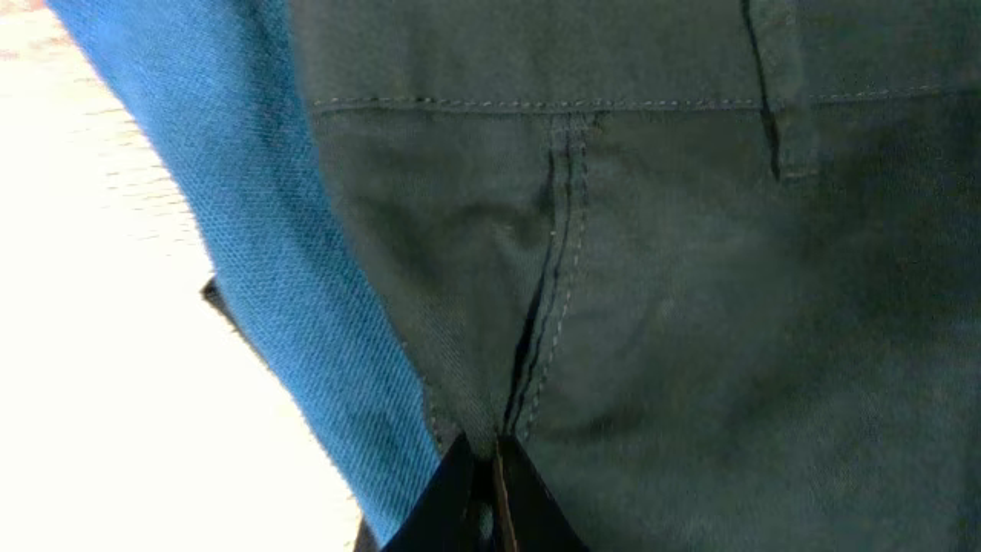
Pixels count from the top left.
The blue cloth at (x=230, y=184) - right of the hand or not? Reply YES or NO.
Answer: NO
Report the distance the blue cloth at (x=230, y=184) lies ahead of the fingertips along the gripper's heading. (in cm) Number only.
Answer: 2.4
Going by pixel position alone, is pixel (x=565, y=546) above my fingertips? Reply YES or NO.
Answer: NO
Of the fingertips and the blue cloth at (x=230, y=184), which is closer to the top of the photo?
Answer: the blue cloth at (x=230, y=184)
